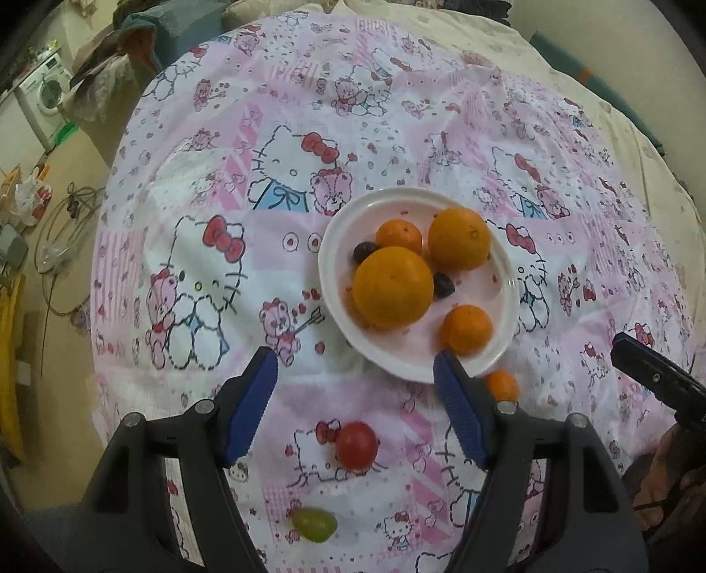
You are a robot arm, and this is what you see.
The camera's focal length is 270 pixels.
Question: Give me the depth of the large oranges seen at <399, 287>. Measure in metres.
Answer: Roughly 0.192 m.

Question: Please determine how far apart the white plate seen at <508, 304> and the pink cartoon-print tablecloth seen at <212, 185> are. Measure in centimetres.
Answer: I'd say 31.4 cm.

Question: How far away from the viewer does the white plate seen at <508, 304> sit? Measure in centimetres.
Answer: Estimated at 23.9 cm.

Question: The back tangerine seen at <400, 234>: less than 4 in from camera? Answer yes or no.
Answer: No

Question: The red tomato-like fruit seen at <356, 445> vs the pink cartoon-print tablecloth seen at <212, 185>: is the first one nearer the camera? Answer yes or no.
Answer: Yes

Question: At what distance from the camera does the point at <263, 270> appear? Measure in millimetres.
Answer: It's 217 mm away.

